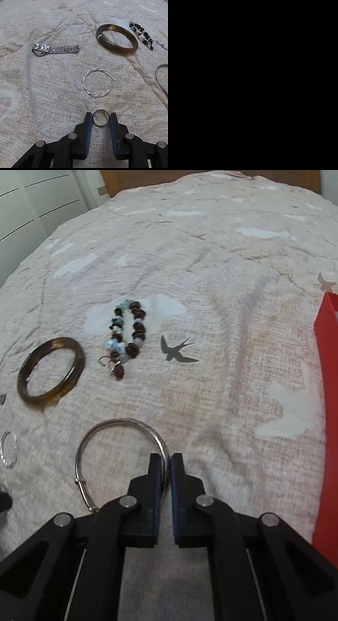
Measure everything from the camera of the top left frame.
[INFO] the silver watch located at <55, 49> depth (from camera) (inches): 5.9
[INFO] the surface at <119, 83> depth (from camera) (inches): 5.3
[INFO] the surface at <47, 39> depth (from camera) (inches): 6.1
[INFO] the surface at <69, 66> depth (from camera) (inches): 5.5
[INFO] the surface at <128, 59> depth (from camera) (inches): 6.0
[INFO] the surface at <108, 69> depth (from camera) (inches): 5.6
